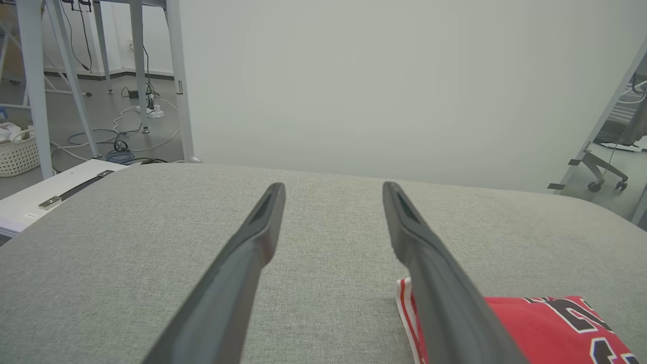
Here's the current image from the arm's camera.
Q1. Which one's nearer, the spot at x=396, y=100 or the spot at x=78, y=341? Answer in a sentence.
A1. The spot at x=78, y=341 is closer.

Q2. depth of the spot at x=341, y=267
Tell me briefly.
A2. Roughly 273 millimeters from the viewpoint.

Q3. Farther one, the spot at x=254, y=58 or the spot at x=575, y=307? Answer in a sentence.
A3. The spot at x=254, y=58 is more distant.

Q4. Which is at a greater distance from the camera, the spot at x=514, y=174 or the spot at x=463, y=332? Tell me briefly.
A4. Probably the spot at x=514, y=174.

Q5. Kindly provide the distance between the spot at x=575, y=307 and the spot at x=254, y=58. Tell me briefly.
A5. Best guess: 692 millimeters.

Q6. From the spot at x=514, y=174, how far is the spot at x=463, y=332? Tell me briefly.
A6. Somewhere around 921 millimeters.

